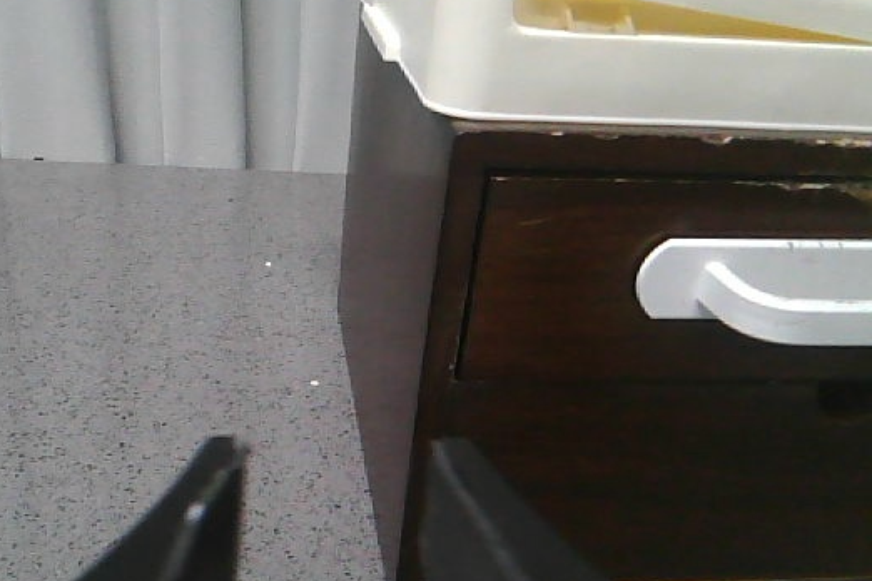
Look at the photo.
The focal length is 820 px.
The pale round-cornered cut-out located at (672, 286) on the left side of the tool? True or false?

False

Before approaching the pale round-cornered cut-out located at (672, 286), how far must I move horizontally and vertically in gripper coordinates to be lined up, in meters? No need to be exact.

0.11 m right; 0.03 m down

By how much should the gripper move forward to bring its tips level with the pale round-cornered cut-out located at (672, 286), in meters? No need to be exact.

0.16 m

